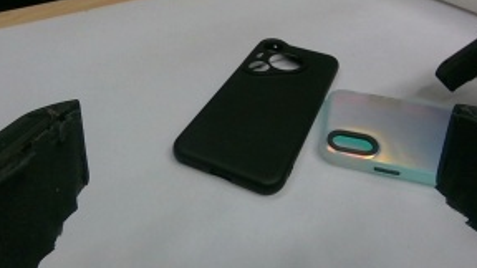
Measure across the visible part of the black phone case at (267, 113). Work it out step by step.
Physical span ≈ 7.4 cm
Edge pixels: (218, 91), (307, 132)
Apparent span = √((307 − 218)² + (132 − 91)²) = 98 px
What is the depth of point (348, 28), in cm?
38.2
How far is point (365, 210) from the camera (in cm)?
20.8
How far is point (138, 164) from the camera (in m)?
0.234
